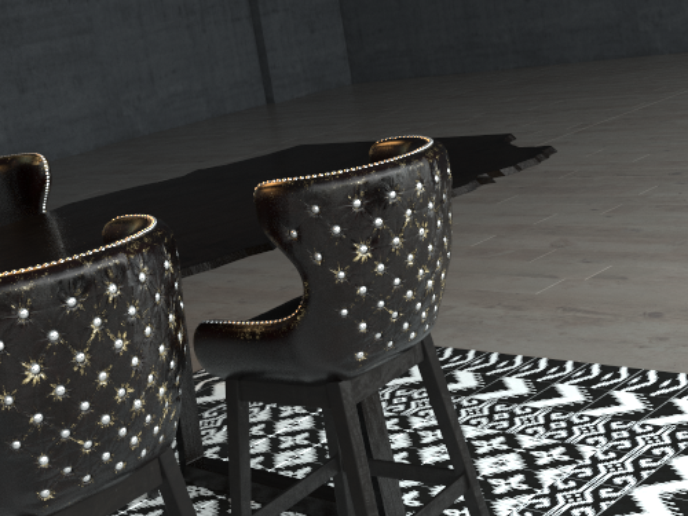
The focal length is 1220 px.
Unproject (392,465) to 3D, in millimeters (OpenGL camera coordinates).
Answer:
(115, -499, -2996)

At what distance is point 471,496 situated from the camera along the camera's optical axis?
9.45 feet

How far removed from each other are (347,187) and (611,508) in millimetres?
1380

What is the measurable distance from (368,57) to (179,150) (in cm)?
542

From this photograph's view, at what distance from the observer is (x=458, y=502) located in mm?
3441

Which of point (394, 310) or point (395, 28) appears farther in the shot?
point (395, 28)

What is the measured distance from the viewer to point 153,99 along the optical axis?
15634mm

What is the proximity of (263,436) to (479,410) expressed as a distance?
0.73m

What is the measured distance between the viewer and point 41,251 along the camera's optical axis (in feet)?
10.0

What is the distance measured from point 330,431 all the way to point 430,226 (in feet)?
2.53

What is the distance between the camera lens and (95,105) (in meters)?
15.0

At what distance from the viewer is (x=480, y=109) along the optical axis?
12.3 meters

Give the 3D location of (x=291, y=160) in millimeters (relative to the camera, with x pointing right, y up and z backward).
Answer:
(-173, 319, -3965)

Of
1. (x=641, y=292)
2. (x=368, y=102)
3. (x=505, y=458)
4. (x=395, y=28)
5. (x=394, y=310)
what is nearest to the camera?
(x=394, y=310)

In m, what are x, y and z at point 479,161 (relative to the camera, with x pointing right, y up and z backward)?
(0.36, 0.26, -3.32)

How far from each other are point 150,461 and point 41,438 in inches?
11.2

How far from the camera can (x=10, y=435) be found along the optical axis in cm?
195

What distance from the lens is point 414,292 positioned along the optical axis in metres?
2.51

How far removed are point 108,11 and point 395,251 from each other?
1334 cm

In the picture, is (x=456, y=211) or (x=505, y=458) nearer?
(x=505, y=458)

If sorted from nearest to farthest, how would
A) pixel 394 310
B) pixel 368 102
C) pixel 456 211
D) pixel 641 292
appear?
pixel 394 310
pixel 641 292
pixel 456 211
pixel 368 102

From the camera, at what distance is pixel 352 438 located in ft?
8.32
